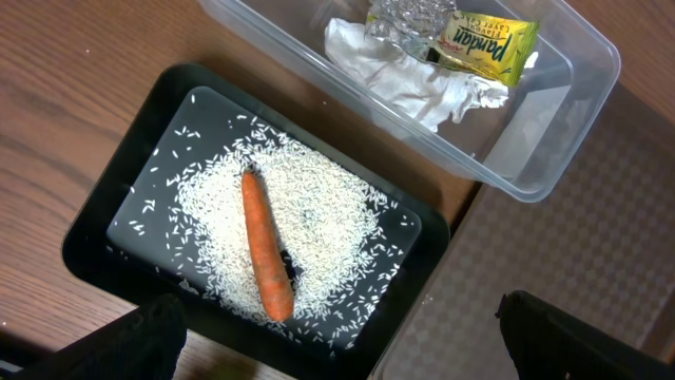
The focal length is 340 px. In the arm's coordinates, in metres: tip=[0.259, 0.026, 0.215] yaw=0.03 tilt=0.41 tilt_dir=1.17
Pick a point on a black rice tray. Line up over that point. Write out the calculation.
Black rice tray: pixel (134, 242)
Where the gripper would land: (294, 207)
Offset right in the picture ≈ -0.139 m
Offset up in the picture ≈ -0.029 m
Picture right, in the arm's axes = (cos(yaw), sin(yaw)) = (cos(0.03), sin(0.03)) = (1.000, 0.030)
Picture up, in the arm's axes = (-sin(yaw), cos(yaw)) = (-0.030, 1.000)
Move = offset right × picture right + offset up × picture up = -0.139 × (1.000, 0.030) + (-0.029) × (-0.030, 1.000) = (-0.138, -0.033) m
Target = tip + move = (0.259, 0.026) + (-0.138, -0.033) = (0.121, -0.007) m
Distance to move = √((-0.138)² + (-0.033)²) = 0.142 m
Lined up already (within 0.02 m)? 0.142 ≥ 0.02, so no
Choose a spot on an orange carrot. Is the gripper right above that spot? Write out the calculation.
Orange carrot: pixel (275, 289)
Where the gripper would land: (294, 207)
Offset right in the picture ≈ -0.018 m
Offset up in the picture ≈ -0.066 m
Picture right, in the arm's axes = (cos(yaw), sin(yaw)) = (cos(0.03), sin(0.03)) = (1.000, 0.030)
Picture up, in the arm's axes = (-sin(yaw), cos(yaw)) = (-0.030, 1.000)
Move = offset right × picture right + offset up × picture up = -0.018 × (1.000, 0.030) + (-0.066) × (-0.030, 1.000) = (-0.016, -0.067) m
Target = tip + move = (0.259, 0.026) + (-0.016, -0.067) = (0.243, -0.041) m
Distance to move = √((-0.016)² + (-0.067)²) = 0.069 m
Lined up (within 0.02 m)? 0.069 ≥ 0.02, so no
